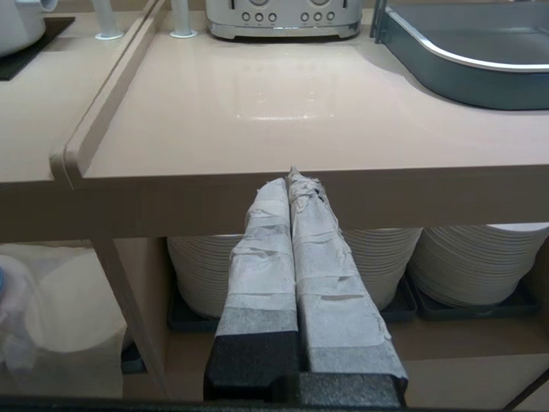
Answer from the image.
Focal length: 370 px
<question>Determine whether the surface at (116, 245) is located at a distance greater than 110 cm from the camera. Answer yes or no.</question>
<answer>no</answer>
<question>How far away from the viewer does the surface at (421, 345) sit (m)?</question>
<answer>0.762</answer>
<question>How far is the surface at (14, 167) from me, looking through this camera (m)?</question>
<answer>0.386</answer>
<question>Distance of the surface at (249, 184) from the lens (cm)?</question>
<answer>39.8</answer>
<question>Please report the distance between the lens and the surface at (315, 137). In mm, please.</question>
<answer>446</answer>
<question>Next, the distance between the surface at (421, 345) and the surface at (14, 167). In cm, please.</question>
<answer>76.5</answer>
